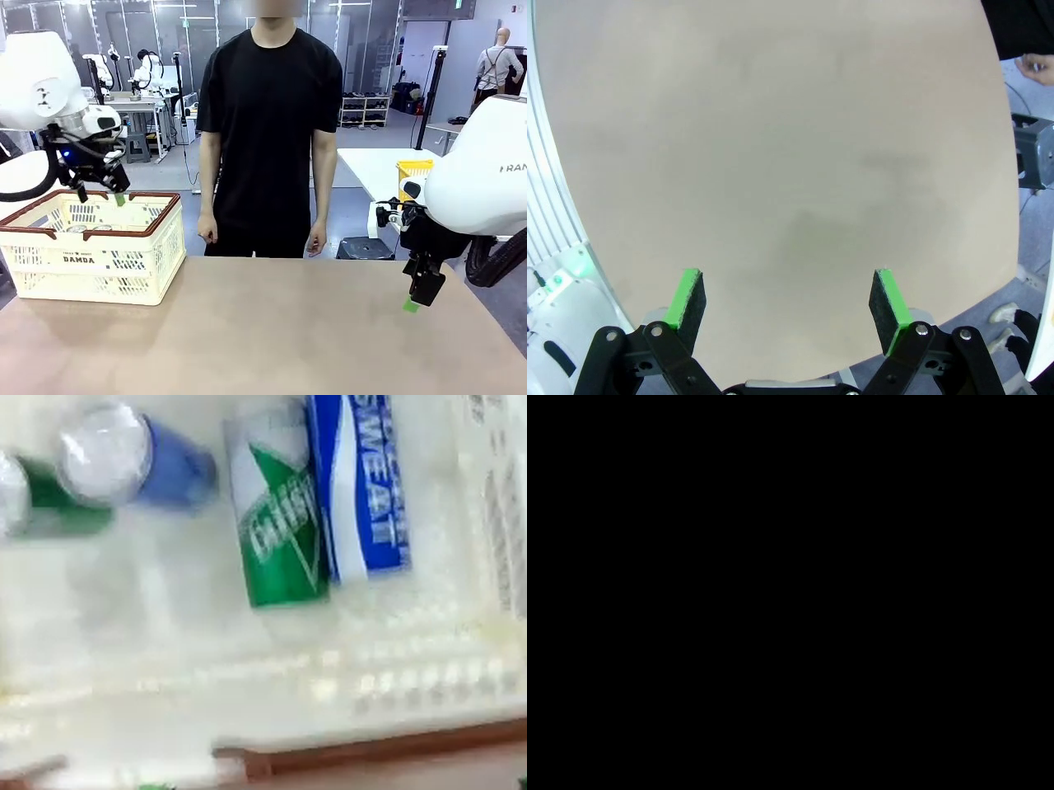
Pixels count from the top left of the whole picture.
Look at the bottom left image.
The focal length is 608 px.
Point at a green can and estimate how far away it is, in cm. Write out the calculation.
Position in the image: (276, 506)
Opposite edges: (262, 407), (289, 604)
Span in pixels = √((289 - 262)² + (604 - 407)²) = 199 px
True span ≈ 11.9 cm
Distance from the camera = focal length × true span / span in pixels = 608 × 11.9 / 199 = 36.4 cm
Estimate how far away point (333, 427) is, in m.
0.34
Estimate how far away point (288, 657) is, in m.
0.41
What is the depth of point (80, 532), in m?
0.37
